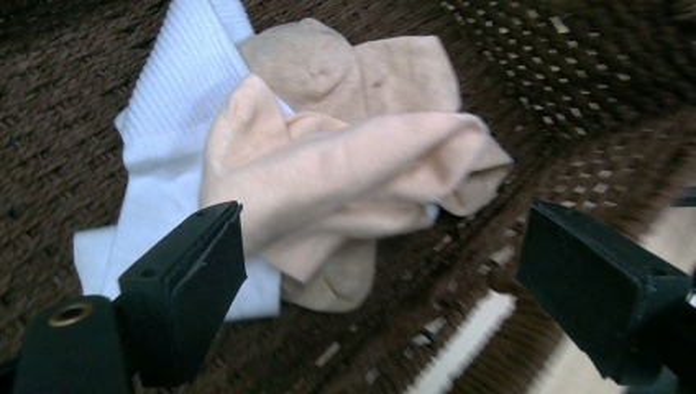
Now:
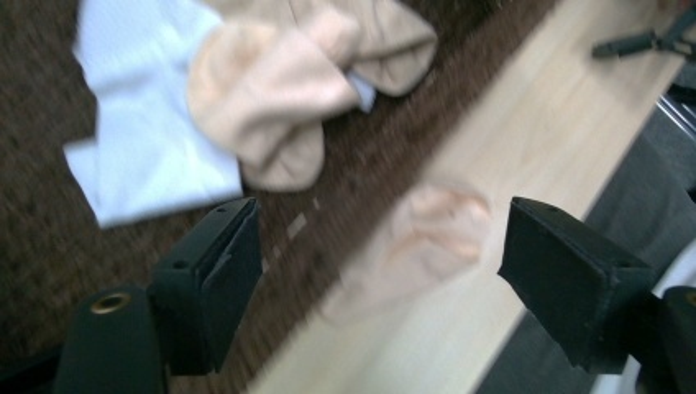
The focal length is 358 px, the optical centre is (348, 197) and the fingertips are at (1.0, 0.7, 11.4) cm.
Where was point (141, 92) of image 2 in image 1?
[180, 173]
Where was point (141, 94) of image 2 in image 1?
[180, 175]
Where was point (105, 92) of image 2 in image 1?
[140, 170]
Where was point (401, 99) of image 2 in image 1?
[462, 219]
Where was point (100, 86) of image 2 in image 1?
[137, 161]
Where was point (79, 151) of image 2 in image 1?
[92, 234]
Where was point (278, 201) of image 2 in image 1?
[314, 325]
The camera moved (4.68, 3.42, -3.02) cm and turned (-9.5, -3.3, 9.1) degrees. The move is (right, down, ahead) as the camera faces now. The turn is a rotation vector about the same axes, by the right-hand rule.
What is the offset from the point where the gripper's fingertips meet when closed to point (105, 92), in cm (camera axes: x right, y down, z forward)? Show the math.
In image 1: (140, 170)
Lens distortion: small
Corrected for the turn = (140, 170) rotated by (9.5, 3.3, -9.1) degrees = (157, 143)
Parallax in x = 157 - 105 = 52 px
Pixels from centre = 157 - 348 = -191 px
Depth = (focal length * move right - pixels from centre * move ahead) / parallax = (358 * 4.68 - (-191) * (-3.02)) / 52 = (1675.44 - 576.82) / 52 = 1098.62 / 52 = 21.1 cm
Right of the camera = (x - centre x) * depth / focal length = (105 - 348) * 21.1 / 358 = -14.3 cm
Down from the camera = (y - centre y) * depth / focal length = (92 - 197) * 21.1 / 358 = -6.2 cm
From the fingertips = (right, down, depth) - fingertips = (-14.3, -6.2, 21.1) - (1.0, 0.7, 11.4) = (-15.3, -6.9, 9.7) cm
If I closed now, would that point be between the fingertips? no
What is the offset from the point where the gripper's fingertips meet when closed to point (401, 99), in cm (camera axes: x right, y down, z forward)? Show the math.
In image 1: (462, 219)
Lens distortion: small
Corrected for the turn = (462, 219) rotated by (9.5, 3.3, -9.1) degrees = (483, 139)
Parallax in x = 483 - 401 = 82 px
Pixels from centre = 483 - 348 = 135 px
Depth = (focal length * move right - pixels from centre * move ahead) / parallax = (358 * 4.68 - 135 * (-3.02)) / 82 = (1675.44 - (-407.7)) / 82 = 2083.14 / 82 = 25.4 cm
Right of the camera = (x - centre x) * depth / focal length = (401 - 348) * 25.4 / 358 = 3.8 cm
Down from the camera = (y - centre y) * depth / focal length = (99 - 197) * 25.4 / 358 = -7.0 cm
From the fingertips = (right, down, depth) - fingertips = (3.8, -7.0, 25.4) - (1.0, 0.7, 11.4) = (2.8, -7.7, 14.0) cm
If I closed now, would that point be between the fingertips? no
